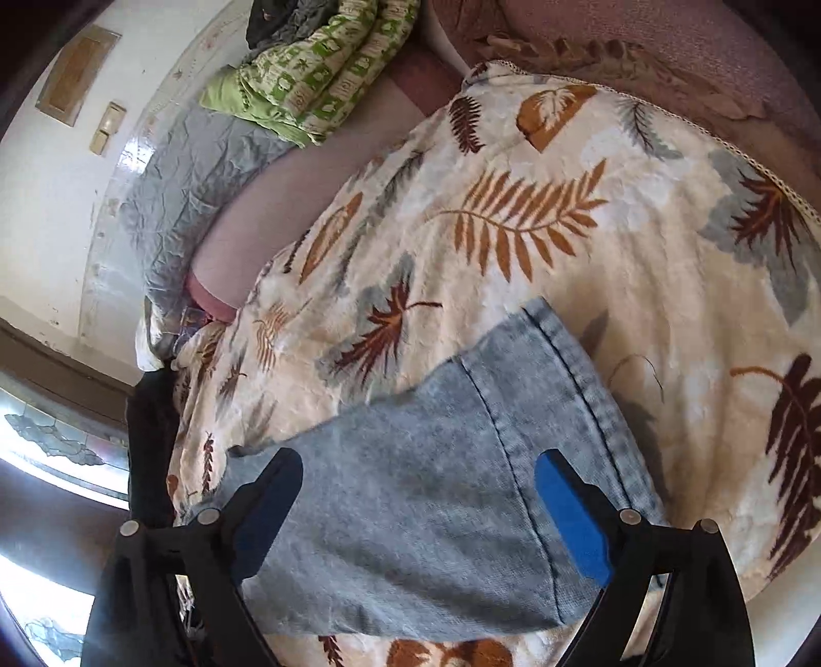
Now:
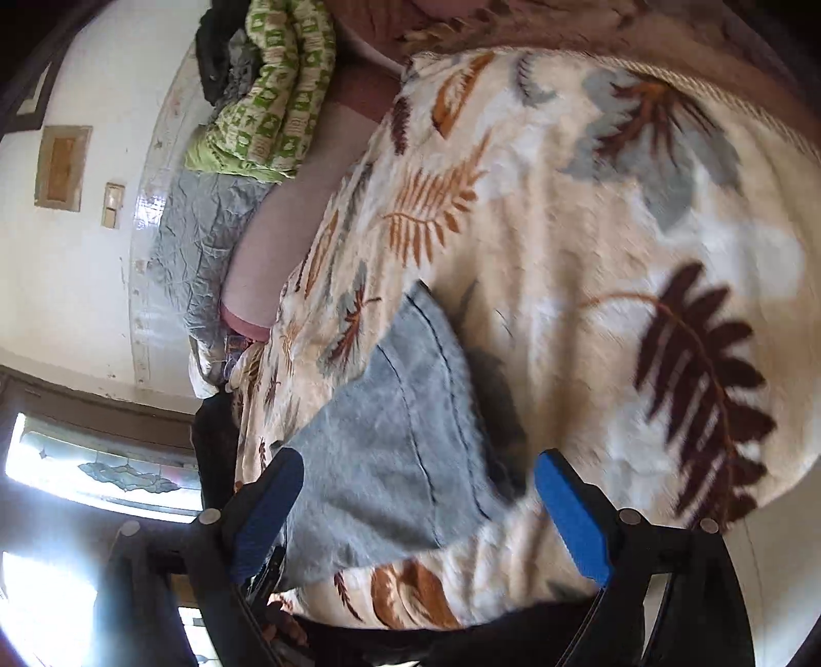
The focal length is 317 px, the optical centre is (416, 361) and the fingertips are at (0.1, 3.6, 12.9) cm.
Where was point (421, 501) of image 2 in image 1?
[530, 572]
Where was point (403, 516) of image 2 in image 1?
[490, 588]
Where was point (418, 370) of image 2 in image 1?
[531, 409]
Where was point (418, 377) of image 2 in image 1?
[531, 418]
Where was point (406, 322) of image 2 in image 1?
[516, 345]
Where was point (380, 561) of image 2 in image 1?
[436, 638]
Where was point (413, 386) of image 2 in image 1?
[520, 428]
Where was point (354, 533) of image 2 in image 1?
[392, 602]
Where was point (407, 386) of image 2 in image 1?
[508, 426]
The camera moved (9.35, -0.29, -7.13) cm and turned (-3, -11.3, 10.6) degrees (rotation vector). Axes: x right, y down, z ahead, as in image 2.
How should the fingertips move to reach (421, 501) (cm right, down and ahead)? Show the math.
Match in image 1: (530, 572)
Lens distortion: too large to triangulate
Depth ≈ 18.2 cm
Right of the camera ≈ 0.3 cm
Down from the camera ≈ 8.6 cm
Offset = (right, down, depth) - fingertips = (0.3, 8.6, 18.2) - (0.1, 3.6, 12.9) = (0.2, 5.0, 5.3) cm
Between the fingers? no
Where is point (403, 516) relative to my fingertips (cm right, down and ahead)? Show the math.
Match in image 1: (490, 588)
Lens distortion: too large to triangulate
Depth ≈ 19.1 cm
Right of the camera ≈ -0.9 cm
Down from the camera ≈ 10.2 cm
Offset = (right, down, depth) - fingertips = (-0.9, 10.2, 19.1) - (0.1, 3.6, 12.9) = (-1.0, 6.6, 6.2) cm
Between the fingers? no
